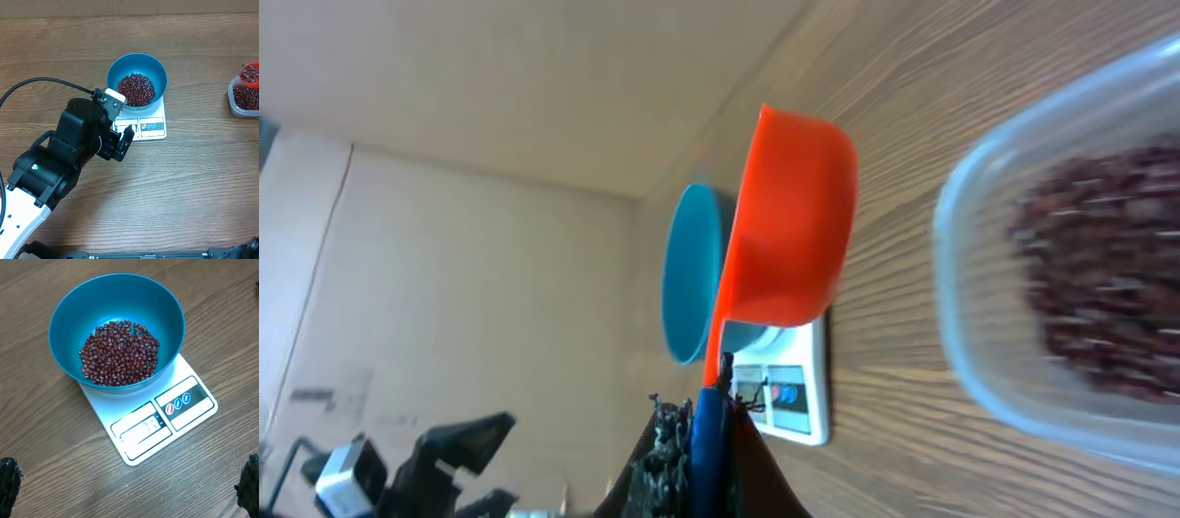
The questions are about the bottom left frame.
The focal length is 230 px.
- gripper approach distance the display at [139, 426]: 0.195 m
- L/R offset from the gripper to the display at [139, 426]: Right by 0.009 m
